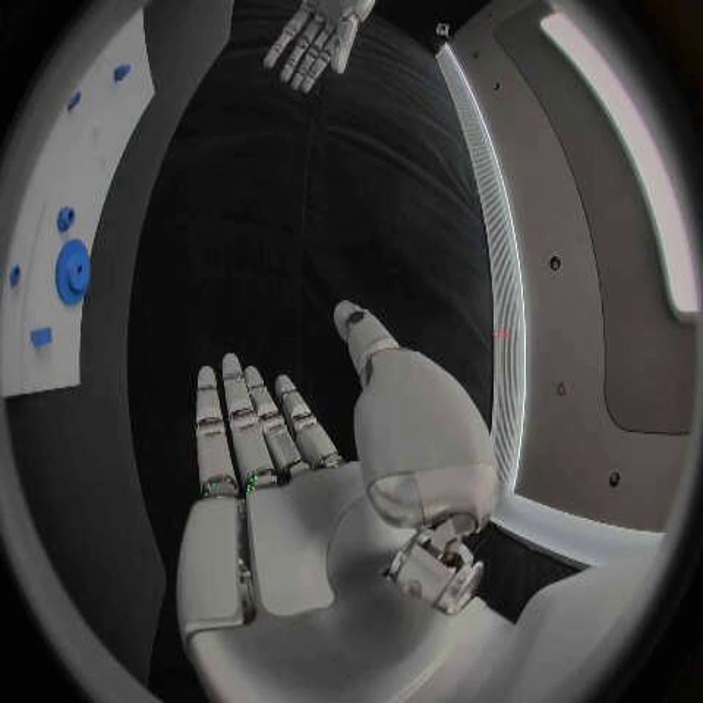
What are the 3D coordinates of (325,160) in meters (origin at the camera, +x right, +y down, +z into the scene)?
(-0.078, -0.595, 0.628)

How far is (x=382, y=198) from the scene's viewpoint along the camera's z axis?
2.340 ft

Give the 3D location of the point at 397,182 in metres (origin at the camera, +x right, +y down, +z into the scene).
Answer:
(0.233, -0.610, 0.748)

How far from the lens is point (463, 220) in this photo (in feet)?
2.992

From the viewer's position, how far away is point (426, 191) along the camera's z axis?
812 millimetres

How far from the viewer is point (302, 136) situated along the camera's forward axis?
1.940 ft

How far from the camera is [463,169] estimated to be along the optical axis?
3.169 feet

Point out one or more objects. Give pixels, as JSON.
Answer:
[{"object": "board", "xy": [59, 248]}, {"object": "blue knob", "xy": [71, 271]}]

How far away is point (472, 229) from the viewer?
3.088ft

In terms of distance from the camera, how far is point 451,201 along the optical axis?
88.3cm

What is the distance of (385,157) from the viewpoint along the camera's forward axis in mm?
732
